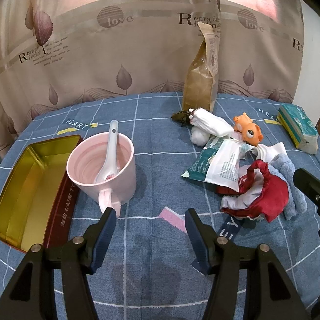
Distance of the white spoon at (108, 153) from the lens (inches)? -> Around 8.6 inches
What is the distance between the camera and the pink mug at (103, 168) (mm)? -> Around 224 millimetres
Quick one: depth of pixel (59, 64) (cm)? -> Around 34.9 centimetres
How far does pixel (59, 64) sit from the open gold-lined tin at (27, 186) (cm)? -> Around 40.3 centimetres
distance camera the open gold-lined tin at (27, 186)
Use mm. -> Around 239 millimetres
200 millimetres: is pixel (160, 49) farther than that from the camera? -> Yes
